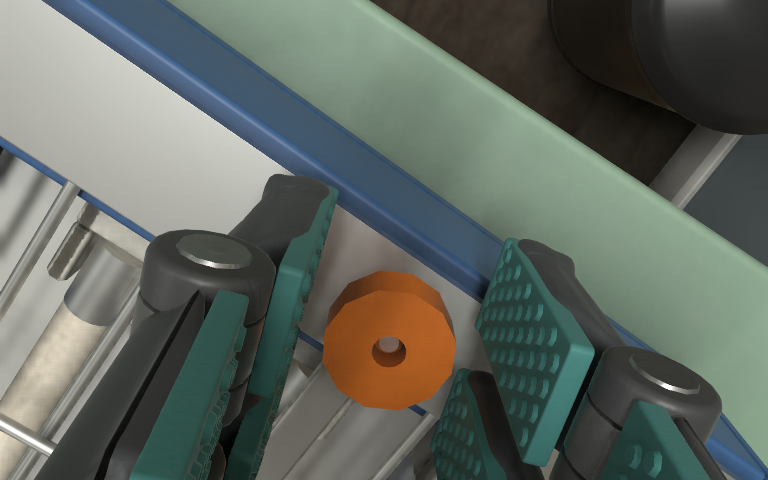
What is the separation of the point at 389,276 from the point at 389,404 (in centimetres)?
2.5

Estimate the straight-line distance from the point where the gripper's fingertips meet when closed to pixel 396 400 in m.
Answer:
0.01

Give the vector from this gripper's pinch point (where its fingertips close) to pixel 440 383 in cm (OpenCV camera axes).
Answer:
(1.0, 0.5, 1.0)

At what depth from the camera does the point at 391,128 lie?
19.7 centimetres

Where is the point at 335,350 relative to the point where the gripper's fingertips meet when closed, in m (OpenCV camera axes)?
(-0.010, -0.002, 0.008)

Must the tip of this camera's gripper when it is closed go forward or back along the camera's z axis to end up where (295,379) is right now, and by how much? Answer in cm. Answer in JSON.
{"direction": "forward", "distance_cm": 4.9}

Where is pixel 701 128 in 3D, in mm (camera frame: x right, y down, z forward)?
(450, -158, 995)

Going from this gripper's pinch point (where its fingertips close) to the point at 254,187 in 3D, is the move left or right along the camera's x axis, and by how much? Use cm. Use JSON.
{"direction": "left", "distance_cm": 2.7}

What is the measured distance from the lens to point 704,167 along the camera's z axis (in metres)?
0.94

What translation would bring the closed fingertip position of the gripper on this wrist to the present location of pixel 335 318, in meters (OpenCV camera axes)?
(-0.010, -0.008, 0.006)

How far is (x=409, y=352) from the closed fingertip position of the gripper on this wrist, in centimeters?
0.9

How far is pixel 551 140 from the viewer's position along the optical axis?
0.650 feet

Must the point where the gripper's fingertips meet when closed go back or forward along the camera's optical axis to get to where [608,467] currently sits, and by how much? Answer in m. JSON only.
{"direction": "back", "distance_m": 0.040}

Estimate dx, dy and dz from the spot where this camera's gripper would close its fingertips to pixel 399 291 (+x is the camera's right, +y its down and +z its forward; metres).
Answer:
(0.002, -0.013, 0.004)

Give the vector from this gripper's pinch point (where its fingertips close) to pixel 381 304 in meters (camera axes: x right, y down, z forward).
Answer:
(-0.001, -0.011, 0.005)

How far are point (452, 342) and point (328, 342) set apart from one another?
24 millimetres

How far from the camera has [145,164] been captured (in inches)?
5.51

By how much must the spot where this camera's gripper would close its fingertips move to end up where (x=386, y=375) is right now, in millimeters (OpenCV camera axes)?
(0, 3, 10)

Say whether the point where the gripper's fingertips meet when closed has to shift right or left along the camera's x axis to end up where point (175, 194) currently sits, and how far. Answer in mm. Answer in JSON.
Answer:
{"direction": "left", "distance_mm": 43}

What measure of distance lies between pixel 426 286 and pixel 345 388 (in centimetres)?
2.6
